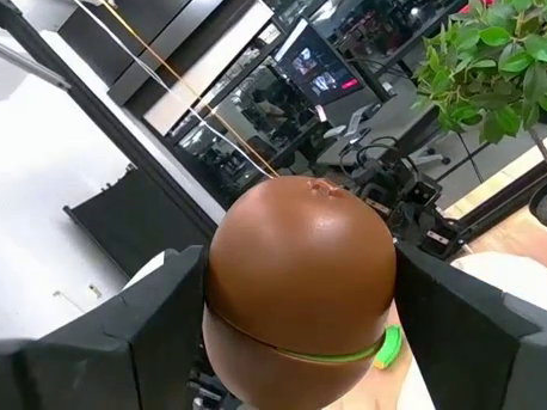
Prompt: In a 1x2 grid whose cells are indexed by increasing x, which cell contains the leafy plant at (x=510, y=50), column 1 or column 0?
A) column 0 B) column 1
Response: B

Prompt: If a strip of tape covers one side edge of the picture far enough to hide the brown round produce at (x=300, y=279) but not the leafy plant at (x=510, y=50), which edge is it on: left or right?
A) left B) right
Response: A

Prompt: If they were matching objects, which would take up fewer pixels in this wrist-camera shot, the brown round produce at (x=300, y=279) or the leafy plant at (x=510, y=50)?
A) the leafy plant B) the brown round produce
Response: A

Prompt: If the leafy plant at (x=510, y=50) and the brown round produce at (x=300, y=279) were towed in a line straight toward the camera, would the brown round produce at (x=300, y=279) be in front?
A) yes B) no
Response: A

